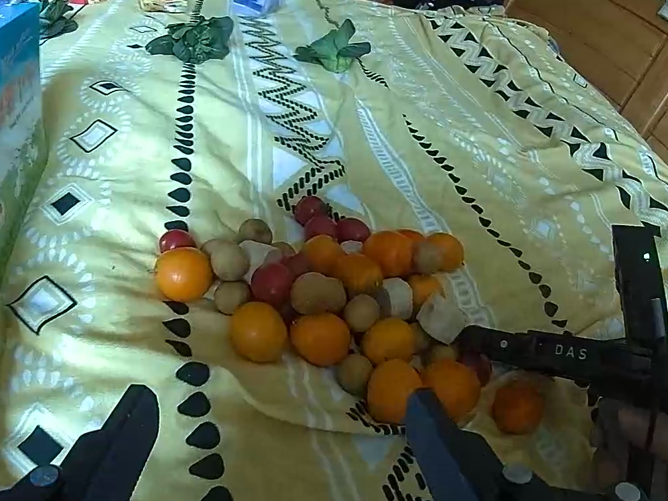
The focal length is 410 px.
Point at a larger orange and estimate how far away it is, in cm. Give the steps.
Location: (185, 272)
Edges: (156, 282), (210, 266)
Span in pixels = sqrt((210 - 156)^2 + (282 - 266)^2) = 56 px
Physical span ≈ 3.6 cm
Depth = focal length * physical span / span in pixels = 410 * 3.6 / 56 = 26.4 cm
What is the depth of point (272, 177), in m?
0.37
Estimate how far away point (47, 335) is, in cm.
20.8
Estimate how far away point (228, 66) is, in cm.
53.5
